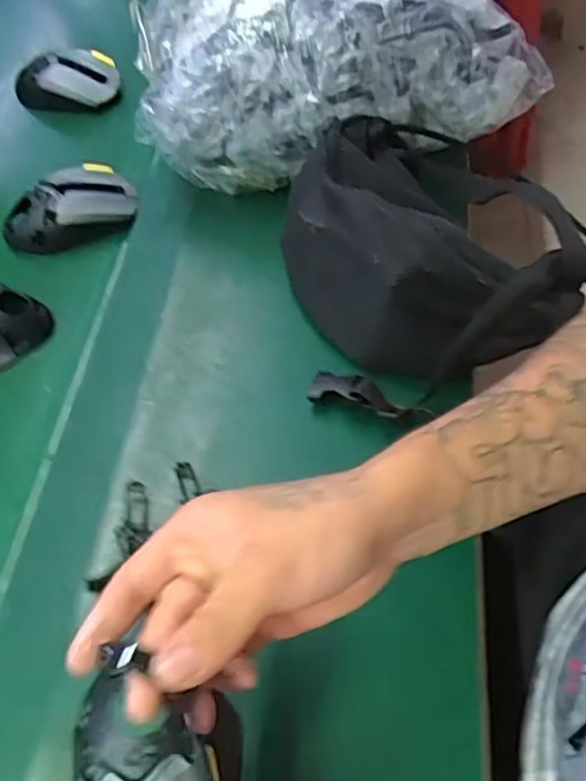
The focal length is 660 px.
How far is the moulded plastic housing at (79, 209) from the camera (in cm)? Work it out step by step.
Opposite edges: (3, 234), (135, 189)
Actual size: about 12.2 cm
Apparent size = sqrt((135 - 3)^2 + (234 - 189)^2) = 139 px
Depth = focal length * actual size / apparent size = 660 * 12.2 / 139 = 57.9 cm
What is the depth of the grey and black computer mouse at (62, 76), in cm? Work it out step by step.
Opposite edges: (15, 81), (121, 81)
Actual size: about 11.0 cm
Apparent size = 121 - 15 = 106 px
Depth = focal length * actual size / apparent size = 660 * 11.0 / 106 = 68.5 cm
